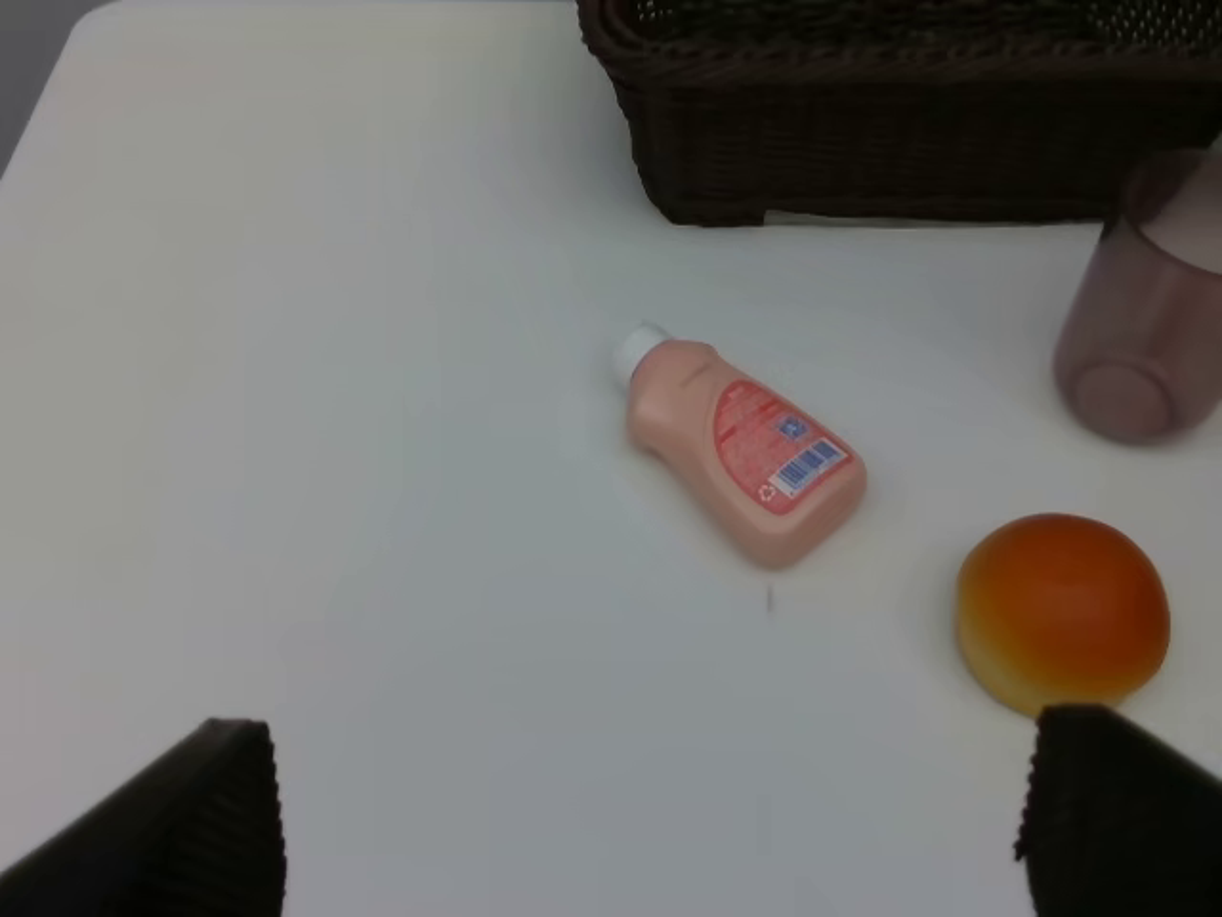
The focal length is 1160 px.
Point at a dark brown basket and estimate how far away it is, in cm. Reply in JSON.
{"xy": [923, 109], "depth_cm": 46.6}
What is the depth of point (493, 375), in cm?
47.8
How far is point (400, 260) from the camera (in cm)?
51.8
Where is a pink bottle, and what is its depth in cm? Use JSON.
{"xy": [778, 478], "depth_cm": 40.6}
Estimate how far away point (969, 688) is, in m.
0.393
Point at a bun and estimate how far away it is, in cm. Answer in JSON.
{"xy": [1062, 600], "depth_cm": 36.4}
